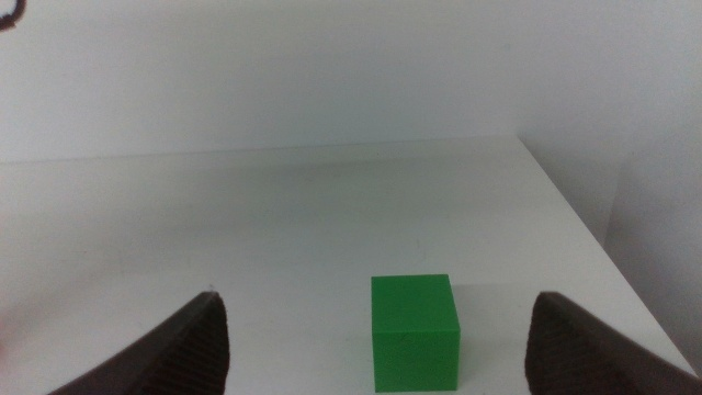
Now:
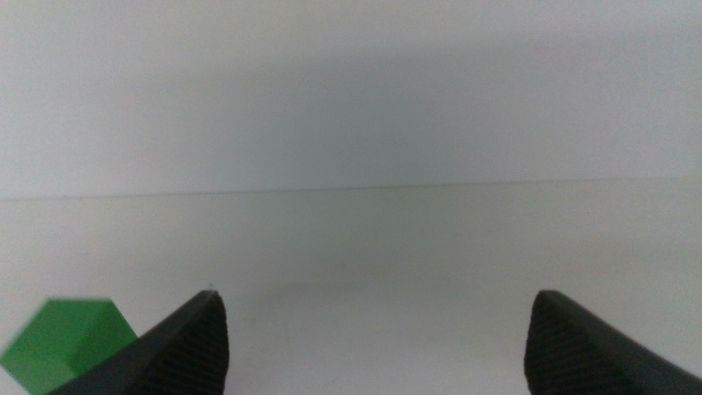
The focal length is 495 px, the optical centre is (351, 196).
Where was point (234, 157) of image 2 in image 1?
[80, 119]
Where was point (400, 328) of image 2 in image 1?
[245, 249]
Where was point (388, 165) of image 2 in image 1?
[245, 127]
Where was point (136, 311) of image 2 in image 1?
out of view
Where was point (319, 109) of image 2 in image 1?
[173, 65]
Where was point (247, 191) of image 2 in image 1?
[94, 158]
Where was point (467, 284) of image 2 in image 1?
[314, 214]
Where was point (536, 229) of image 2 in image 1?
[379, 174]
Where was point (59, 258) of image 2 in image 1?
out of view
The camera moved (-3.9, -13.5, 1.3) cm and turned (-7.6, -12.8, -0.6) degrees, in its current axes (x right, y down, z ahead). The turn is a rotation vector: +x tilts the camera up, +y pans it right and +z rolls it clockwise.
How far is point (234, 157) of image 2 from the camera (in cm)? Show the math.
Same point in image 1: (80, 119)
Lens distortion: small
Without the rotation = (80, 119) rotated by (7.6, 12.8, 0.6) degrees = (206, 58)
Shift in y = 58 - 157 = -99 px
Pixels from centre = 58 - 196 = -138 px
Depth = (focal length * move down - pixels from centre * move ahead) / shift = (495 * (-13.5) - (-138) * 1.3) / (-99) = (-6682.5 - (-179.4)) / (-99) = -6503.1 / (-99) = 65.7 cm
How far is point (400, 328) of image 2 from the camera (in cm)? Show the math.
Same point in image 1: (245, 249)
Lens distortion: small
Without the rotation = (245, 249) rotated by (7.6, 12.8, 0.6) degrees = (357, 182)
Shift in y = 182 - 328 = -146 px
Pixels from centre = 182 - 196 = -14 px
Depth = (focal length * move down - pixels from centre * move ahead) / shift = (495 * (-13.5) - (-14) * 1.3) / (-146) = (-6682.5 - (-18.2)) / (-146) = -6664.3 / (-146) = 45.6 cm
